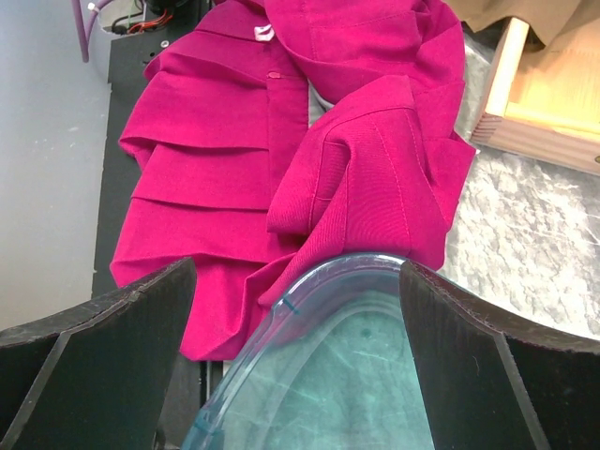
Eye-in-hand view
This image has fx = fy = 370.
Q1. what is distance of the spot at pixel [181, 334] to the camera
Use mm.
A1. 135

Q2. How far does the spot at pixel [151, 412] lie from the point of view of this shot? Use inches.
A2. 4.3

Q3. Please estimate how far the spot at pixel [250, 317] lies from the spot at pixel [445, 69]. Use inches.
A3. 11.4

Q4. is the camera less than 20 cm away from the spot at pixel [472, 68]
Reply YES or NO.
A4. NO

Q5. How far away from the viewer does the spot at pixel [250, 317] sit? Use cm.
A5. 31.6

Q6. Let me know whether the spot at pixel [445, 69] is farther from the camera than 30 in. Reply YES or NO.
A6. NO

